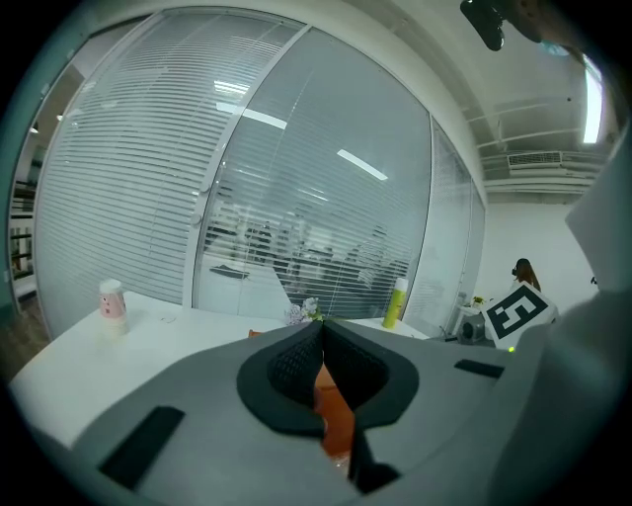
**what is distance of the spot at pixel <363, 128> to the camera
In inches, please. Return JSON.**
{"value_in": 22.0}

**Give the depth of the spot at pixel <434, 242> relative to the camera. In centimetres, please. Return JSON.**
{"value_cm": 87.6}

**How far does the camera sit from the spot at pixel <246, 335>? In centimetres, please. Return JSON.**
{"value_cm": 35.8}

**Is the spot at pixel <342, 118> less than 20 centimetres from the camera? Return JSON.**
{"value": false}

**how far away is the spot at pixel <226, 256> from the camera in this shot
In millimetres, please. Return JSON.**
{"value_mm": 424}

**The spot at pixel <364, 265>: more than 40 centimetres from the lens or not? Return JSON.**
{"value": true}

